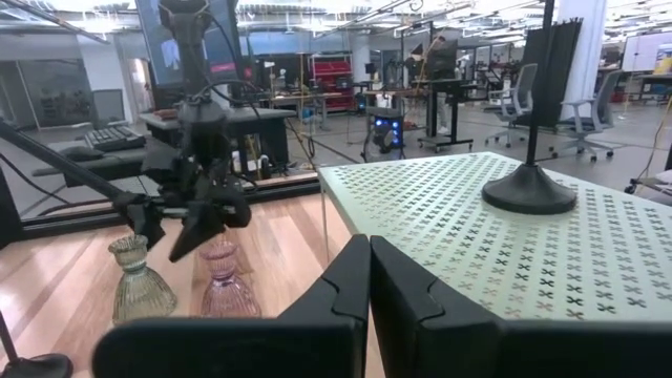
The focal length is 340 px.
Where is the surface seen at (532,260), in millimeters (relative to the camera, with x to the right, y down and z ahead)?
(110, 39, 191)

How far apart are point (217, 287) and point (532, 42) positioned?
5.389 m

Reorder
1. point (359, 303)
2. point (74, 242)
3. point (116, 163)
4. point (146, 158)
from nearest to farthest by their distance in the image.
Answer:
point (359, 303) < point (146, 158) < point (74, 242) < point (116, 163)

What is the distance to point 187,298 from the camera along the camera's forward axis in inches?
16.97

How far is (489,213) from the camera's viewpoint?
0.257m

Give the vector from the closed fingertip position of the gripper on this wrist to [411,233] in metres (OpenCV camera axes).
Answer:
(0.040, 0.010, 0.122)

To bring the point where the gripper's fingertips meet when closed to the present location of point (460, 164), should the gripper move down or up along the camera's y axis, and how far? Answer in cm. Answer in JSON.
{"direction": "up", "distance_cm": 4.9}

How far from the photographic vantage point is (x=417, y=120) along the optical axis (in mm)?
4853

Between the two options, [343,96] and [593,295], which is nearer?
[593,295]

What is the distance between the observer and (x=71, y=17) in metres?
3.685

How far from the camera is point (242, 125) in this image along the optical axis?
121.4 cm

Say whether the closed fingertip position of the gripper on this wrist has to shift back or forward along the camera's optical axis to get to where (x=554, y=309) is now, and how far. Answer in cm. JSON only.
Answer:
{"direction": "forward", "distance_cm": 4.1}

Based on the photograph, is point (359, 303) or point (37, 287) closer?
point (359, 303)

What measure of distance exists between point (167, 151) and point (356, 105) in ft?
14.995

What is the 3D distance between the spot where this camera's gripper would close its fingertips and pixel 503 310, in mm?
85

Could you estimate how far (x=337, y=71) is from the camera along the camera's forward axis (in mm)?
4681

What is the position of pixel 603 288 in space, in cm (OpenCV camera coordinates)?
(12.8, 4.7, 16.3)

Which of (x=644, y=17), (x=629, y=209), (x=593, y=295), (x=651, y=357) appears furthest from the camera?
(x=644, y=17)

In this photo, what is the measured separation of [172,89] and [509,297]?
1.581 metres

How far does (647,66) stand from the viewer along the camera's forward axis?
4091 millimetres

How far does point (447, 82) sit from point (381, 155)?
133.2 centimetres

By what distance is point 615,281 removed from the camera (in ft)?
0.551

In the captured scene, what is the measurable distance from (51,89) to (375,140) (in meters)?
3.610

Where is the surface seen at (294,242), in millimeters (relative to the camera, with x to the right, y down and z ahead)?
(-71, 85, 573)

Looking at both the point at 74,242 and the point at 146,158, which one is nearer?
the point at 146,158

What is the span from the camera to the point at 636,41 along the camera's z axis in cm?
412.4

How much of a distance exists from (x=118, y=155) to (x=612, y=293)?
3.928ft
